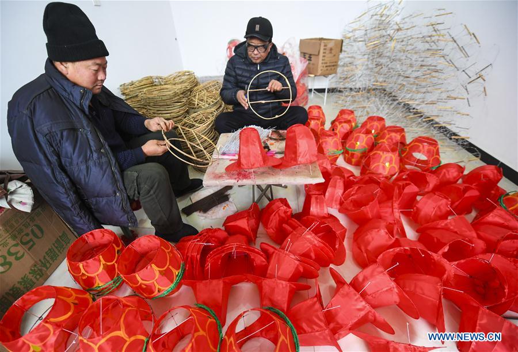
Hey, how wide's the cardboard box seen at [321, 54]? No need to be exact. 0.4 metres wide.
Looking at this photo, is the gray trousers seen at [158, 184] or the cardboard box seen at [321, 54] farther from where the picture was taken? It's the cardboard box.
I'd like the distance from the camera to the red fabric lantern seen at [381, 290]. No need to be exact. The camera is 1.0 metres from the red fabric lantern seen at [381, 290].
